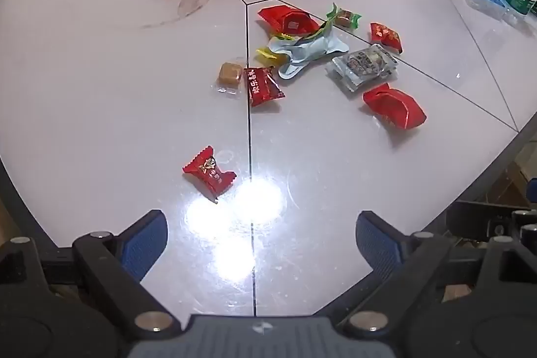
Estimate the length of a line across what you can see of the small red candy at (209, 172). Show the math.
Actual size ≈ 3.8 cm
Edge pixels: (195, 157), (225, 190)
Size in pixels = √((225 - 195)² + (190 - 157)²) = 45 px
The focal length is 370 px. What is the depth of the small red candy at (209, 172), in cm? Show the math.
Distance from the camera = focal length · actual size / size in pixels = 370 · 3.8 / 45 = 31.2 cm
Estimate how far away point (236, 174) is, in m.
0.31
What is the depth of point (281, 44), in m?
0.39
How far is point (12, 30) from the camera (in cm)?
37.3
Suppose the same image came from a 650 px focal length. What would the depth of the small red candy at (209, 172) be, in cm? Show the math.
Distance from the camera = focal length · actual size / size in pixels = 650 · 3.8 / 45 = 54.9 cm
